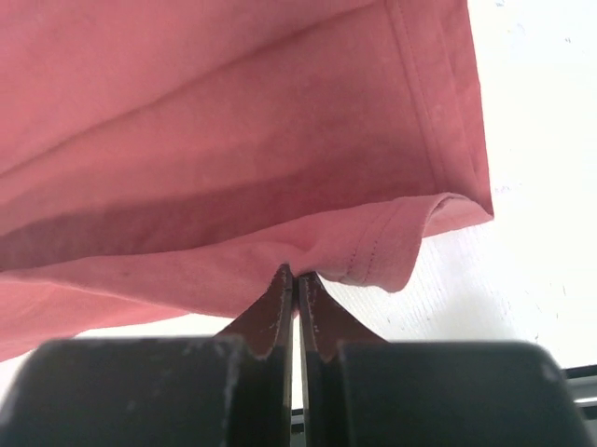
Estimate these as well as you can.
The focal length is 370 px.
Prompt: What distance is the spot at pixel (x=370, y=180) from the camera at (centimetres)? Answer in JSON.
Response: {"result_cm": 20.5}

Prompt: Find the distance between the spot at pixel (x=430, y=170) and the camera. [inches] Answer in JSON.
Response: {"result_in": 7.8}

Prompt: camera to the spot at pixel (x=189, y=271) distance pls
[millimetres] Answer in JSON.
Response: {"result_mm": 209}

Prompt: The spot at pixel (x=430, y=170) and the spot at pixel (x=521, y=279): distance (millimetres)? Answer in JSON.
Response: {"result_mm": 100}

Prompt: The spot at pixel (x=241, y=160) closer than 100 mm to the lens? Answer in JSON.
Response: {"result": false}

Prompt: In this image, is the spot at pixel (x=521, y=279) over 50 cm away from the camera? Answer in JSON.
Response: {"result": false}

